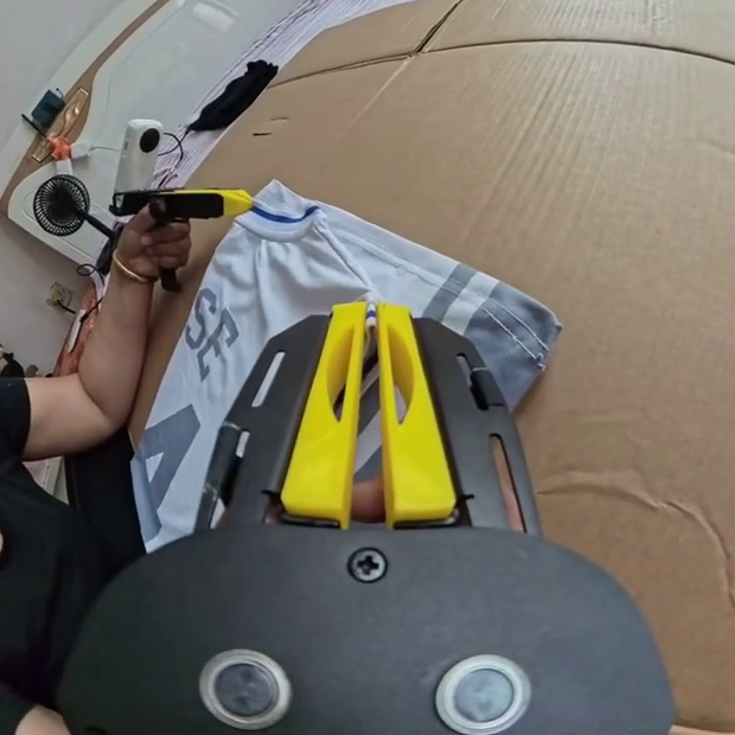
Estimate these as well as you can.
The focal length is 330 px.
How far into the scene is the surface at (257, 331), counting from the camera?
[A] 0.408 m
[B] 0.651 m

[A]

What's the camera depth reading for the surface at (529, 136)?
[A] 0.601 m
[B] 0.294 m

[B]

Can you tell if the surface at (640, 277) is more than 0.12 m away from the camera?
[A] Yes
[B] No

[A]

Camera distance of the surface at (248, 142)?
[A] 0.375 m
[B] 0.095 m
[C] 0.747 m
[D] 0.189 m

[C]

is the surface at (532, 206) behind the surface at (117, 266) depth-wise
[A] Yes
[B] No

[B]

The surface at (594, 186) to the surface at (532, 206), how far?
[A] 0.148 m
[B] 0.067 m

[B]

How far is the surface at (640, 277) located from the surface at (257, 331)?
[A] 0.888 m
[B] 0.415 m

[B]

Give the depth of the surface at (594, 186) relative to the camera.
[A] 0.481 m
[B] 0.122 m
[C] 0.243 m

[C]

